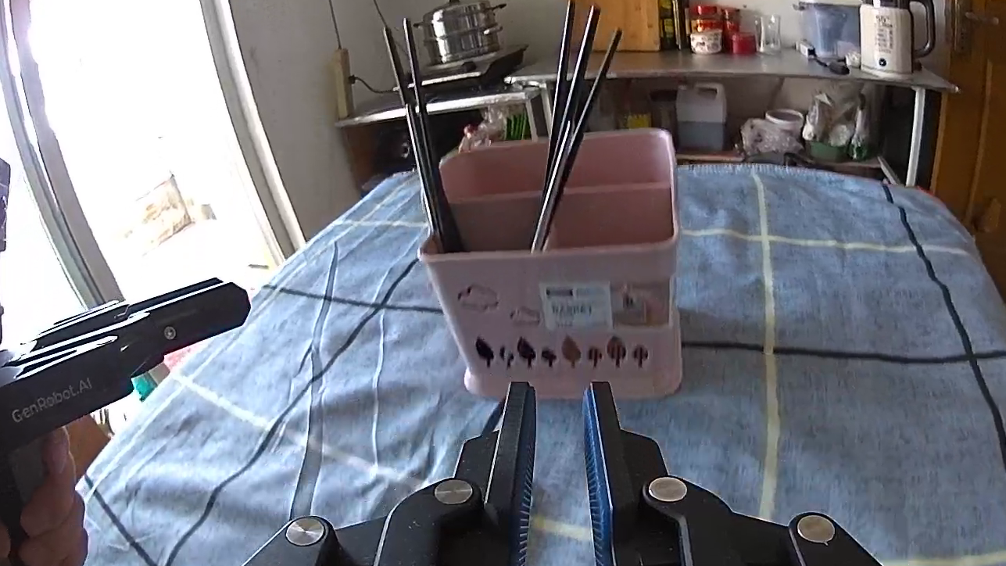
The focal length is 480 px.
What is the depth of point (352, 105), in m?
1.441
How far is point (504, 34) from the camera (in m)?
1.566
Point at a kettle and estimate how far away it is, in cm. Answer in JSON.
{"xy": [886, 18], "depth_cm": 79.9}
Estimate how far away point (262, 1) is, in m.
1.055
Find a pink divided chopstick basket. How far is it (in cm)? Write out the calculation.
Position in the image: (581, 311)
Opposite edges: (426, 267), (676, 263)
Size in the image = √((676 - 426)² + (267 - 263)²) = 250 px
True size ≈ 13.7 cm
Depth = focal length × true size / size in the image = 480 × 13.7 / 250 = 26.3 cm
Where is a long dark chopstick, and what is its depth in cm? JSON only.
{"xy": [542, 230], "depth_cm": 24.2}
